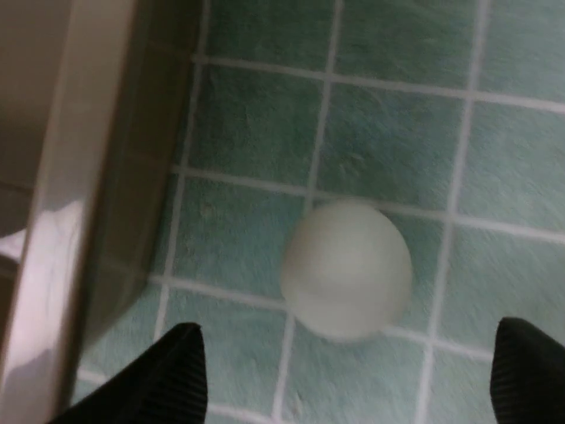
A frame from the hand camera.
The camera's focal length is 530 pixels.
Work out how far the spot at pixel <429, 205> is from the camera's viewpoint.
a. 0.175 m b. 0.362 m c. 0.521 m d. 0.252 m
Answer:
a
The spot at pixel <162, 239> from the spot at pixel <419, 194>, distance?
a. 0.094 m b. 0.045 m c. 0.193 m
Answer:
a
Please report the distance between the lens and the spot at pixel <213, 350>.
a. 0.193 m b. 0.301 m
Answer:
a
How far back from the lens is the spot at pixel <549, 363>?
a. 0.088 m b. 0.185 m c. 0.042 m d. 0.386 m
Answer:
a
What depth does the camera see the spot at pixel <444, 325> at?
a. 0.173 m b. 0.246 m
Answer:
a
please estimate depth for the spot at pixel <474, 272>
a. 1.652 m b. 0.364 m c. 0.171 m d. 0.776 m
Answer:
c
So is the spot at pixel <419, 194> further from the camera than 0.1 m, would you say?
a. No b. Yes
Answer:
b
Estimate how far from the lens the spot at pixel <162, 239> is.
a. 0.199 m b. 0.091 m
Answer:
a
